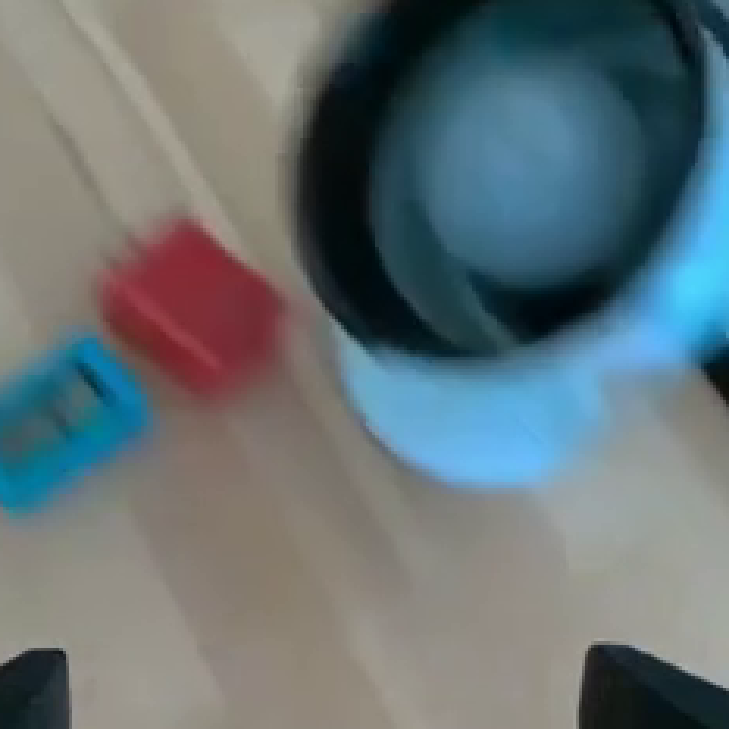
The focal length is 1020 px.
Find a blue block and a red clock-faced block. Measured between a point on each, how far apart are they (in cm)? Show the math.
Blue block: pixel (64, 417), depth ≈ 35.9 cm
Red clock-faced block: pixel (189, 305), depth ≈ 36.5 cm
Difference in the image plane ≈ 6.0 cm
Depth difference = 36.5 - 35.9 = 0.6 cm
Straight-line distance = √(difference in the image plane² + depth difference²) = √(6.0² + 0.6²) = 6.0 cm
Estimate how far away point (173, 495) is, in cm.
36.6
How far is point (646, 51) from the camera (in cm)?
24.6
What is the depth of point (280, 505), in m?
0.371
